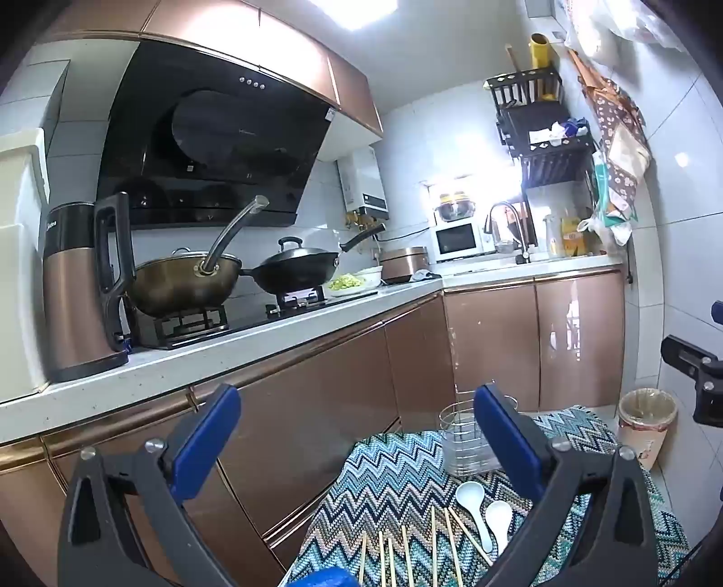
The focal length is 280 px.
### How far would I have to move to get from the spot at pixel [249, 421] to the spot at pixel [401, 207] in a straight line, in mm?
1815 mm

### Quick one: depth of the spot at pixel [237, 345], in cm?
It's about 40.9 cm away.

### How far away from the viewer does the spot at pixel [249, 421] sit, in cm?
About 40.5 cm from the camera.

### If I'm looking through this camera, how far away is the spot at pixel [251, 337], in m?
I'd say 0.432 m.

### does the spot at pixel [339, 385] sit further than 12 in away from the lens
Yes.

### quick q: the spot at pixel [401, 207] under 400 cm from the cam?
Yes.

